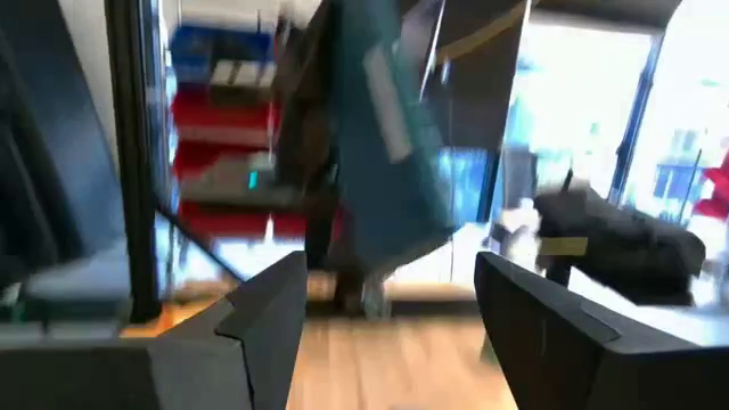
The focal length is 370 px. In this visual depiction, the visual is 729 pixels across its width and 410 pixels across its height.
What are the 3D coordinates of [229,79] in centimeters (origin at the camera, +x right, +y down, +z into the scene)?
(-10.7, -10.0, 29.3)

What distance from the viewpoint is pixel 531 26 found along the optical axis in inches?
138.82

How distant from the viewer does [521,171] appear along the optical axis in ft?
7.73

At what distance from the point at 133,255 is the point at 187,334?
2.158 feet

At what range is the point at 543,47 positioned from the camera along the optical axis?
3.60 meters

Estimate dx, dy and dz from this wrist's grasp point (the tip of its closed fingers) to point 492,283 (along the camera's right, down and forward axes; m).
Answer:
(0.021, 0.001, -0.018)

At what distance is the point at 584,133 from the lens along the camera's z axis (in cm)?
387.8

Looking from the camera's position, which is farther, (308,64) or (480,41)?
(480,41)

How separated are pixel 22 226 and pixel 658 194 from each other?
5.51 metres

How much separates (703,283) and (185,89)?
2.74m

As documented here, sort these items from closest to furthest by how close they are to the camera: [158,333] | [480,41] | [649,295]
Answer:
[158,333] → [649,295] → [480,41]

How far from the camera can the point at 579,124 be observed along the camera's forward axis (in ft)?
12.64

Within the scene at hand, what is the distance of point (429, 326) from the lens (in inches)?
27.82

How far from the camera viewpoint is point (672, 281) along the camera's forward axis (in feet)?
3.40

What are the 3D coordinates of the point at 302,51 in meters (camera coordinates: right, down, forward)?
(-0.047, -0.117, 0.283)

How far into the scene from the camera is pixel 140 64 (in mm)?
538

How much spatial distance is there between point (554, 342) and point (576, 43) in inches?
174.54

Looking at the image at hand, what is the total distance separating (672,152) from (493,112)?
6.388ft

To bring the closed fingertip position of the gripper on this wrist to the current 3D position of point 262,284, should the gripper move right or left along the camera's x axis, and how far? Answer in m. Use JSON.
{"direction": "left", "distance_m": 0.033}

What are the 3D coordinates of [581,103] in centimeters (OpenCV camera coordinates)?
(225.8, -105.4, 380.4)

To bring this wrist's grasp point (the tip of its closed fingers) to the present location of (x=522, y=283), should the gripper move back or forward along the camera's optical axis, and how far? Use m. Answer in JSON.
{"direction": "back", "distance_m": 0.026}

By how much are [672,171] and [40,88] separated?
5.45 metres

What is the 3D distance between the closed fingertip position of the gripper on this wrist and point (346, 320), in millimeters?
628

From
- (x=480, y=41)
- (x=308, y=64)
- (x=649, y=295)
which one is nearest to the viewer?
(x=308, y=64)

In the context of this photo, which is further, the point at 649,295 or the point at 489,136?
the point at 489,136

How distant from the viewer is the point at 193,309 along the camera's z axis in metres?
0.61
